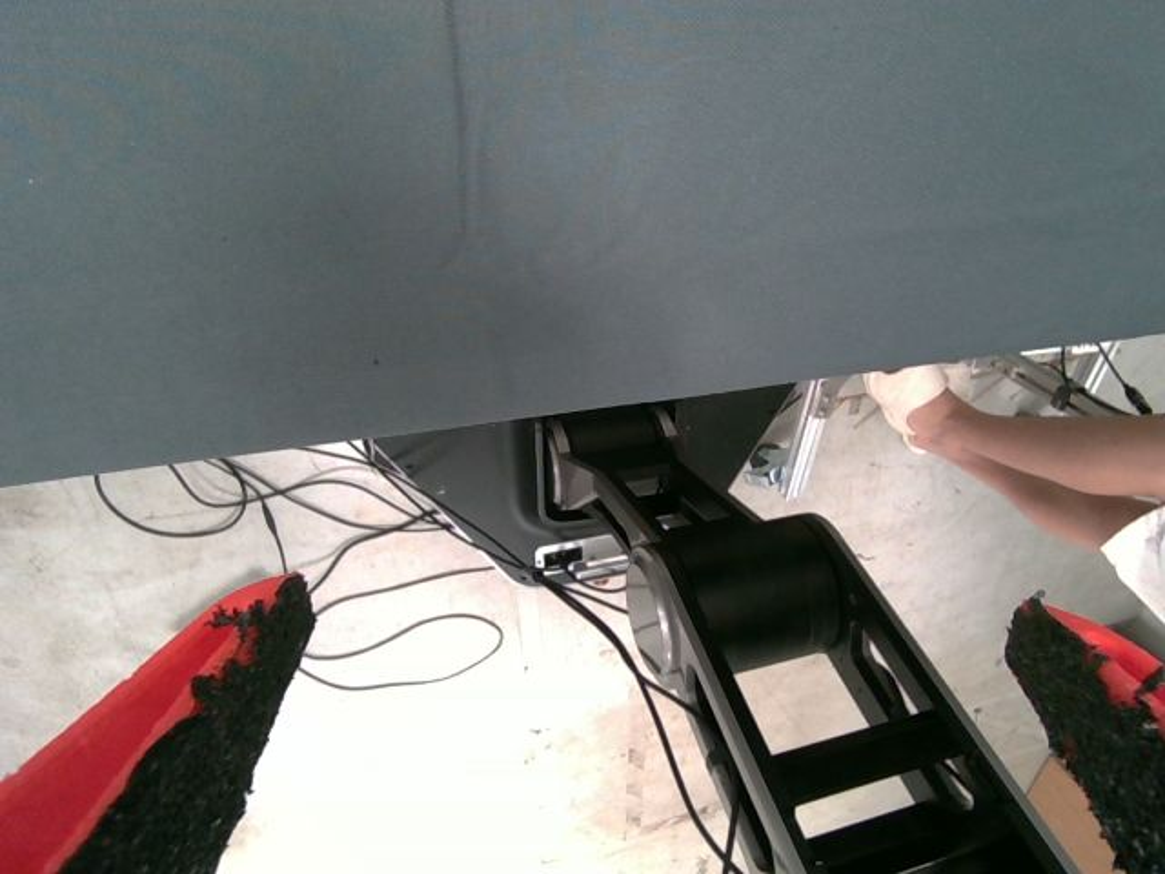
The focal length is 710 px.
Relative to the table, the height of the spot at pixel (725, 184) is 0.000 meters.
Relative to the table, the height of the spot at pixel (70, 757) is 0.180 meters.
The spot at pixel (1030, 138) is 0.000 meters above the table.
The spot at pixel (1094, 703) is 0.196 meters above the table.
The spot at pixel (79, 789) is 0.183 meters above the table.
